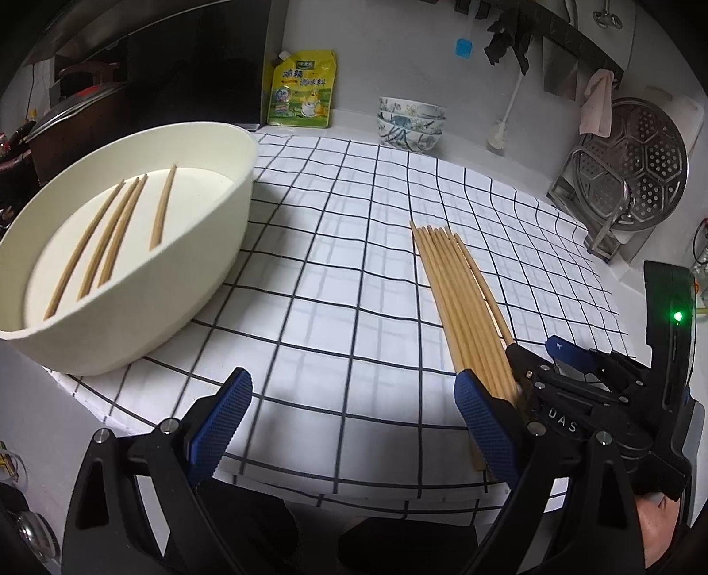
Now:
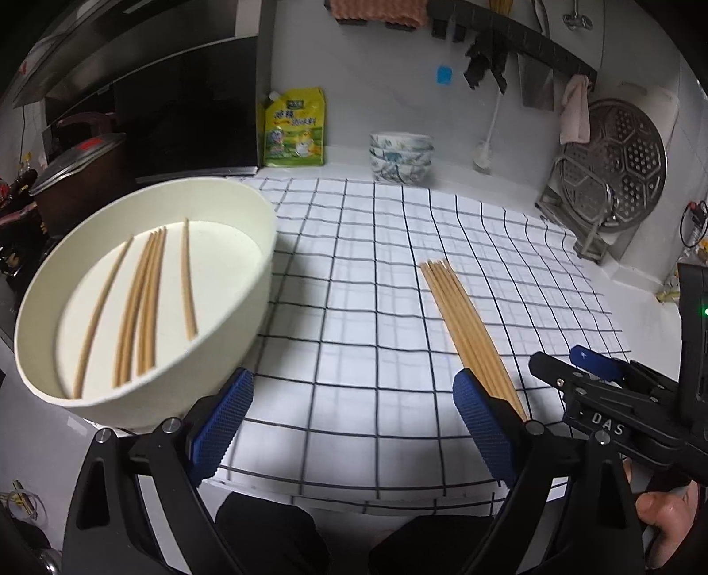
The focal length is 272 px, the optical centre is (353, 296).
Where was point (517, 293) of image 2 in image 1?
[523, 275]
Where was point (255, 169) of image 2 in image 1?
[257, 126]
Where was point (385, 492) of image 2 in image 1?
[345, 485]
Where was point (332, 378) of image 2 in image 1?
[300, 339]
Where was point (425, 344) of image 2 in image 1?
[415, 313]
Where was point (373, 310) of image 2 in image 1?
[359, 268]
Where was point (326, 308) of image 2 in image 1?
[306, 261]
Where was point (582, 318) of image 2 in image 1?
[590, 313]
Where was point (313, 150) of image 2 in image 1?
[319, 111]
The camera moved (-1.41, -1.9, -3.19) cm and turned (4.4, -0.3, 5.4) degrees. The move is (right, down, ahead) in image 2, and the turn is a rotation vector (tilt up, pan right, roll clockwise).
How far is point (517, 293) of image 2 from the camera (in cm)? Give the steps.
Same point in image 1: (523, 275)
Lens distortion: too large to triangulate
Depth by eye ≈ 29.8 cm
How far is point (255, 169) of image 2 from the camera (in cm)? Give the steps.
Same point in image 1: (257, 126)
Lens distortion: too large to triangulate
Depth by eye ≈ 48.4 cm
